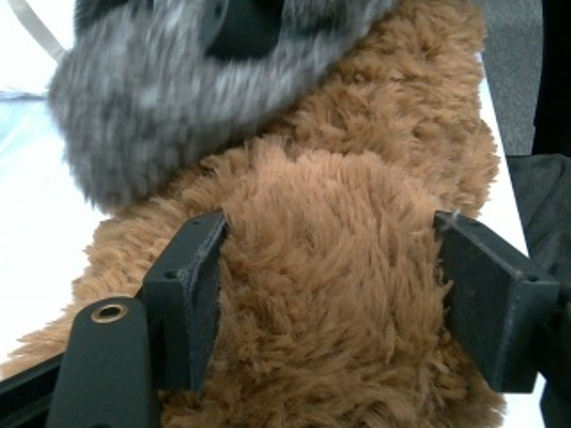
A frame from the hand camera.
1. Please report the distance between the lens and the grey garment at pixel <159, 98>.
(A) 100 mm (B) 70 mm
A
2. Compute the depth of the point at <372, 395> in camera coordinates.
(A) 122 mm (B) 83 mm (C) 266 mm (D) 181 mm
B
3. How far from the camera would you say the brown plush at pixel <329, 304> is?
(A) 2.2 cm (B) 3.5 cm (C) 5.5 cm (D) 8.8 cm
D
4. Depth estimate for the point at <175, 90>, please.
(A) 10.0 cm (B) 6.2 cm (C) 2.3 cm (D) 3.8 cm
A
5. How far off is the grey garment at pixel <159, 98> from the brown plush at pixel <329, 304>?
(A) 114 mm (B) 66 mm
B
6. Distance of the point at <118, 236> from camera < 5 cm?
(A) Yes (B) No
B
